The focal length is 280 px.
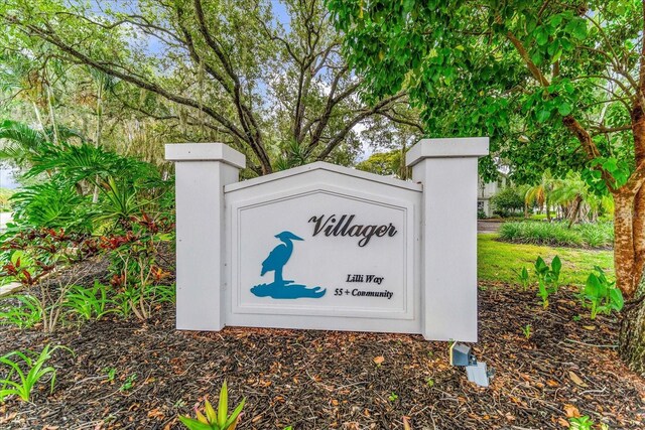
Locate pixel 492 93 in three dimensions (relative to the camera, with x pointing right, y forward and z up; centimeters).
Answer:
(234, 381, 168)

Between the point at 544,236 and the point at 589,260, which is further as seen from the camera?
the point at 544,236

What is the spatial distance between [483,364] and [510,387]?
0.77 ft

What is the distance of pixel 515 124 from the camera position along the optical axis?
14.9ft

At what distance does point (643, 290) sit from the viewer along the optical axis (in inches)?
96.9

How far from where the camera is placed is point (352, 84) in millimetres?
8945

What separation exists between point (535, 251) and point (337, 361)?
7903 mm

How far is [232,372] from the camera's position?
7.48 feet

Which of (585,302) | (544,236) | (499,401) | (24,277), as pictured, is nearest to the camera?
(499,401)

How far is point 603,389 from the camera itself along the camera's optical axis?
2066mm

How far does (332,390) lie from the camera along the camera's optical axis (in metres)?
2.07

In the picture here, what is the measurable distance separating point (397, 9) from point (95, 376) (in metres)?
3.94

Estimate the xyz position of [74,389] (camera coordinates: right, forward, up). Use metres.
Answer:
(-1.91, 2.12, -1.34)

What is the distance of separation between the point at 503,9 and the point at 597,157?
1854mm

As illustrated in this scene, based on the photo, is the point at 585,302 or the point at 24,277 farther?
the point at 585,302

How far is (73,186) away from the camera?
11.6 feet

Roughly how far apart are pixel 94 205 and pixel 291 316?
2.79 metres

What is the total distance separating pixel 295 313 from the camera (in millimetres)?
2910

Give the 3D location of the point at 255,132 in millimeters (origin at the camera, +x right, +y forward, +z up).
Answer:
(-2050, 8453, 2527)

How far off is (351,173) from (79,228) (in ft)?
10.1

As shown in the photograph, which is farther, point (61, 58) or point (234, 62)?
point (234, 62)

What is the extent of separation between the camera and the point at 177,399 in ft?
6.57

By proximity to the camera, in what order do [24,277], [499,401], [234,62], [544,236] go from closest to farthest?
[499,401], [24,277], [234,62], [544,236]
